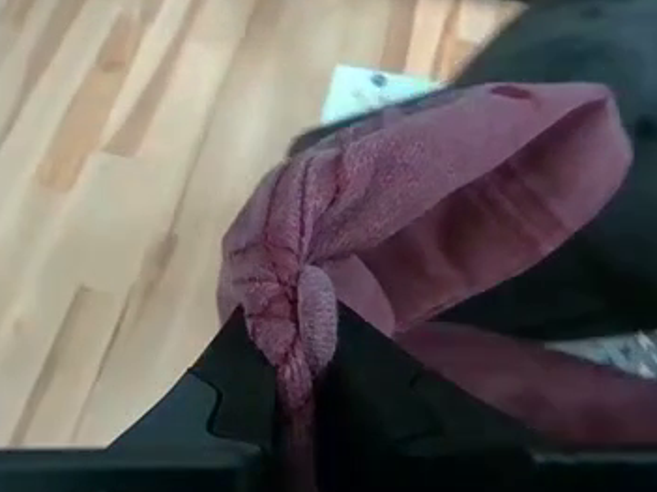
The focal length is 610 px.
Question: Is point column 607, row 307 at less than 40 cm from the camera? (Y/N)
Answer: Y

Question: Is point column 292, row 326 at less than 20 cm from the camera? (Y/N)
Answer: Y

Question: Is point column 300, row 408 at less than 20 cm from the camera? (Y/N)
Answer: Y

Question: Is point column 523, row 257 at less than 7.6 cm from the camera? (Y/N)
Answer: N

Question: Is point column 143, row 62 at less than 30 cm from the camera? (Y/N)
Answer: N

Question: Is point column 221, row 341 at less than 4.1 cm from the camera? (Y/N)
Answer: N

